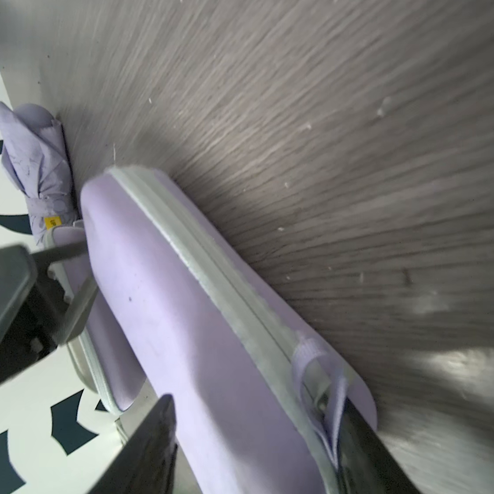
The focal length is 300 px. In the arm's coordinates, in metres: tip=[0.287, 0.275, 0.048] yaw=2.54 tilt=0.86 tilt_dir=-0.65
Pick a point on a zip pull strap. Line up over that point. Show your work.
Zip pull strap: at (332, 400)
Where the gripper would land: (265, 409)
Offset right in the picture ≈ 0.016 m
Offset up in the picture ≈ 0.011 m
Picture right, in the arm's axes = (cos(yaw), sin(yaw)) = (cos(2.54), sin(2.54)) = (-0.824, 0.566)
Picture up, in the arm's axes = (-sin(yaw), cos(yaw)) = (-0.566, -0.824)
Move = offset right × picture right + offset up × picture up = 0.016 × (-0.824, 0.566) + 0.011 × (-0.566, -0.824) = (-0.019, 0.000) m
Target = tip + move = (0.287, 0.275) + (-0.019, 0.000) = (0.268, 0.275) m
Length of the move = √((-0.019)² + 0.000²) = 0.019 m
Lined up already (within 0.02 m)? 0.019 < 0.02, so yes
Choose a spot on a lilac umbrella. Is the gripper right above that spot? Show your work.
Lilac umbrella: at (39, 165)
Where the gripper would land: (265, 409)
Offset right in the picture ≈ -0.347 m
Offset up in the picture ≈ 0.023 m
Picture right, in the arm's axes = (cos(yaw), sin(yaw)) = (cos(2.54), sin(2.54)) = (-0.824, 0.566)
Picture up, in the arm's axes = (-sin(yaw), cos(yaw)) = (-0.566, -0.824)
Move = offset right × picture right + offset up × picture up = -0.347 × (-0.824, 0.566) + 0.023 × (-0.566, -0.824) = (0.273, -0.215) m
Target = tip + move = (0.287, 0.275) + (0.273, -0.215) = (0.560, 0.060) m
Length of the move = √(0.273² + (-0.215)²) = 0.347 m
Lined up (within 0.02 m)? 0.347 ≥ 0.02, so no
